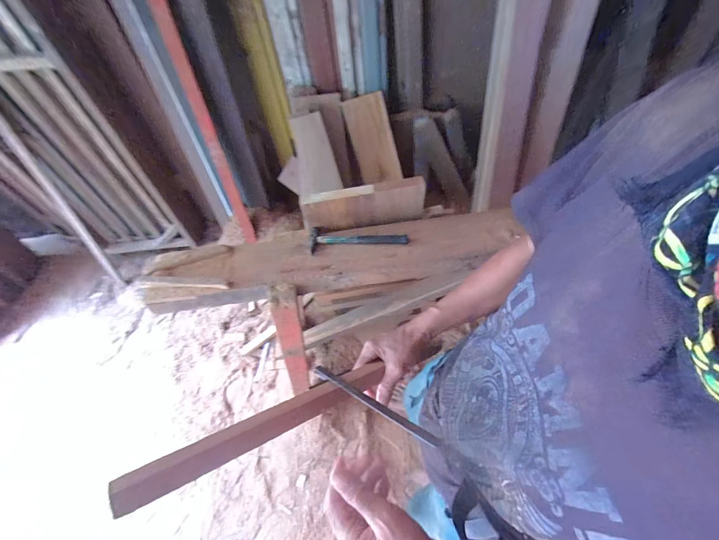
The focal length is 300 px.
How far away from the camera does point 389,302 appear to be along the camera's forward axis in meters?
0.99

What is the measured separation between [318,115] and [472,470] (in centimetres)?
124.4

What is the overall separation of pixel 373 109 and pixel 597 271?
1341 millimetres

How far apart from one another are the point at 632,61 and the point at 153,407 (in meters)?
2.11

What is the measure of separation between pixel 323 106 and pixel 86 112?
861mm

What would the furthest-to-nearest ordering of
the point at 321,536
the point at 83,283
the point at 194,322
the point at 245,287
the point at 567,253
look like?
the point at 83,283 → the point at 194,322 → the point at 321,536 → the point at 245,287 → the point at 567,253

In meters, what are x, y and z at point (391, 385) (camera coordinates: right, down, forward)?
(0.049, 0.179, 0.471)

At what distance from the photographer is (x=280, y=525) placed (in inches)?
39.88

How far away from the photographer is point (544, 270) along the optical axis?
0.25 meters

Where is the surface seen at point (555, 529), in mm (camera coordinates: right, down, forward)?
(132, 175, 205)

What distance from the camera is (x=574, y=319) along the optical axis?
0.21 meters

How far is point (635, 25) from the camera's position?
0.89m

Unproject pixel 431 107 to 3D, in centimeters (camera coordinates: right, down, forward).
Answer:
(30.9, -69.7, 130.3)

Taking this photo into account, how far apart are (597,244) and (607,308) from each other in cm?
5.0

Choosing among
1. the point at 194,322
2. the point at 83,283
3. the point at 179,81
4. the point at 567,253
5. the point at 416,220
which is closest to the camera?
the point at 567,253

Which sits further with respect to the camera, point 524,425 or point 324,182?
point 324,182

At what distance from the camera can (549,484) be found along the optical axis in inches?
8.18

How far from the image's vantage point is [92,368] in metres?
1.36

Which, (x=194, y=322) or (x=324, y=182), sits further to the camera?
(x=324, y=182)

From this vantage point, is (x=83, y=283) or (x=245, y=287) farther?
(x=83, y=283)

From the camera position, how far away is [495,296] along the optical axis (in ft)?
1.48

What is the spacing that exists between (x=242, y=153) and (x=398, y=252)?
0.93 meters

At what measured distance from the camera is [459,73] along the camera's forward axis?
4.053 ft
